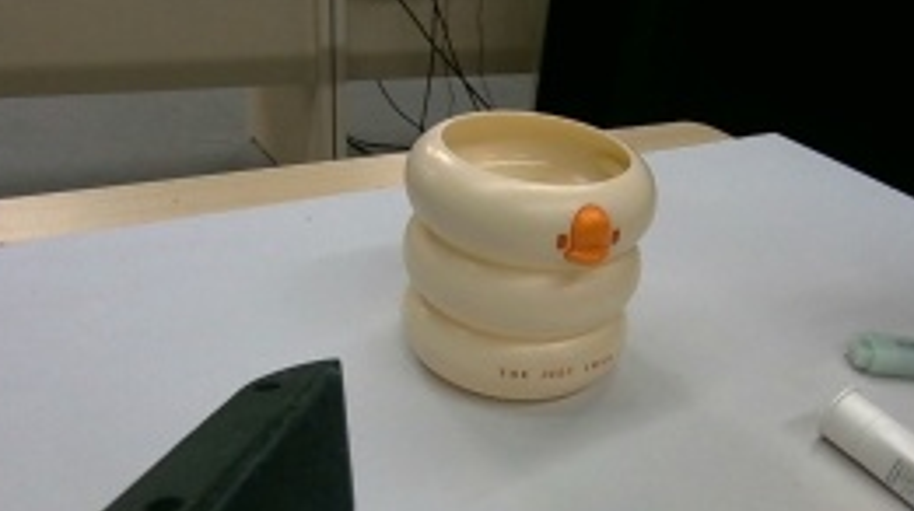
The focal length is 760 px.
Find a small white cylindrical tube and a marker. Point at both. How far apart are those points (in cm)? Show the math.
Small white cylindrical tube: at (870, 435), depth ≈ 31.4 cm
Marker: at (901, 355), depth ≈ 38.5 cm
Gap across the image ≈ 5.5 cm
Depth gap = 38.5 − 31.4 = 7.1 cm
Total distance = √(gap across the image² + depth gap²) = √(5.5² + 7.1²) = 9.0 cm
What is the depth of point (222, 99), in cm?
239.3
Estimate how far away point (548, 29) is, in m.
1.486
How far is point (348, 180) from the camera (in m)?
0.530
